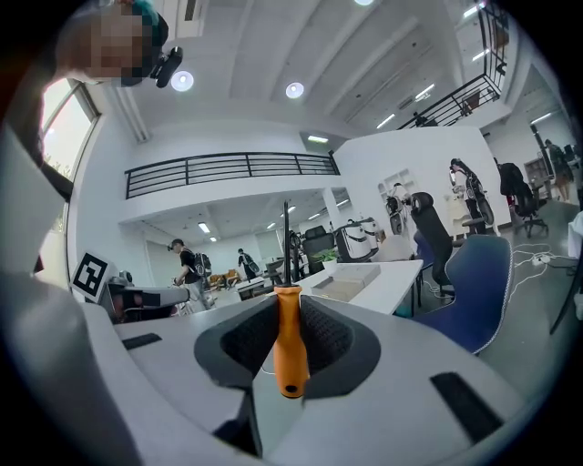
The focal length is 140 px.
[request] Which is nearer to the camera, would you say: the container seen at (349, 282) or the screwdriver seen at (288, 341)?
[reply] The screwdriver
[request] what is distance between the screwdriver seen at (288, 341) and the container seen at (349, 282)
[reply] 2.3 ft
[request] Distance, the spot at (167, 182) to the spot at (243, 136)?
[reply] 7.8 ft
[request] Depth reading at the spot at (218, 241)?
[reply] 20.5 ft
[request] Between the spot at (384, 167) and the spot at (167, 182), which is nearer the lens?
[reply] The spot at (167, 182)
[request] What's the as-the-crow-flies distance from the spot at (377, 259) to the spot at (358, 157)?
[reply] 11.5 ft
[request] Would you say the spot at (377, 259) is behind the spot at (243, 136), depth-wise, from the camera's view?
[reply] Nope
